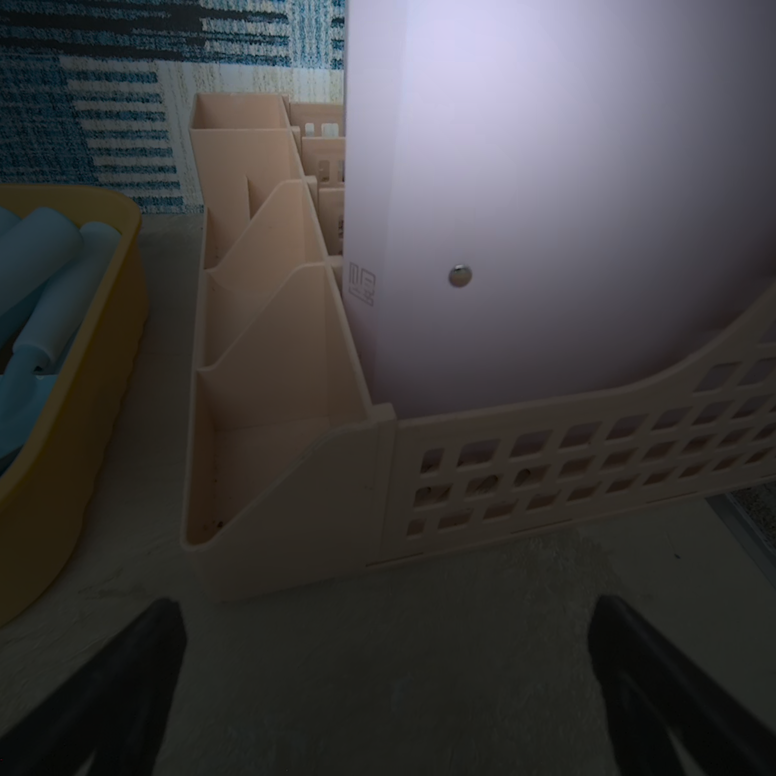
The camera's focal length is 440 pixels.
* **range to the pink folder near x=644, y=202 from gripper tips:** 14.5 centimeters
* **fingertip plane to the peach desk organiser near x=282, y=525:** 5.0 centimeters
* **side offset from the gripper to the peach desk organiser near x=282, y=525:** left: 3.6 centimeters
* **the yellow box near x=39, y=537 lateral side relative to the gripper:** left
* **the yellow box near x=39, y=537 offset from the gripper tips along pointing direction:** 5.4 centimeters
